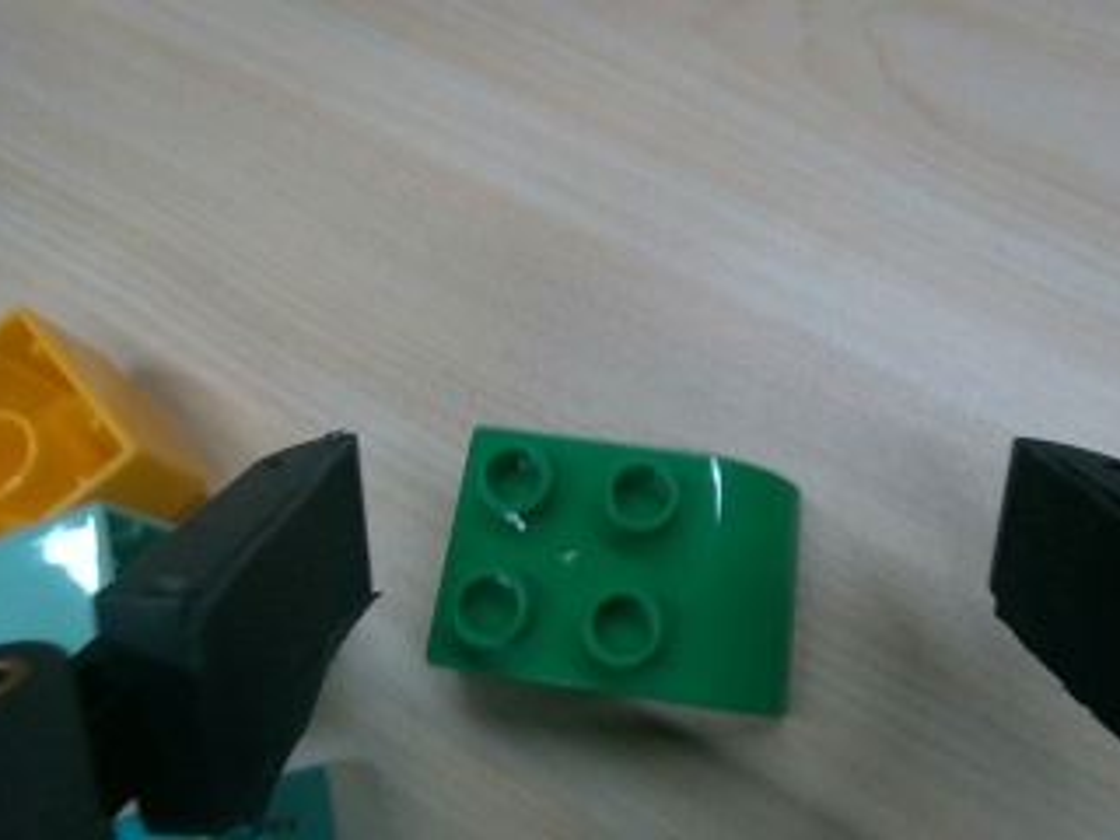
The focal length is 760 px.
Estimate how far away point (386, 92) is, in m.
0.149
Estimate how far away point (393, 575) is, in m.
0.117
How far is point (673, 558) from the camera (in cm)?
9.9
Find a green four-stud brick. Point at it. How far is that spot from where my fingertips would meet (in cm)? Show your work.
Where the fingertips would meet: pixel (671, 463), depth ≈ 11.2 cm
Green four-stud brick: pixel (617, 572), depth ≈ 9.8 cm
Ahead = object depth − fingertip depth = 9.8 − 11.2 = -1.4 cm
Right of the fingertips ≈ -0.8 cm
Down from the fingertips ≈ 1.3 cm
Total distance = √(ahead² + right² + down²) = √((-1.4)² + (-0.8)² + 1.3²) = 2.1 cm
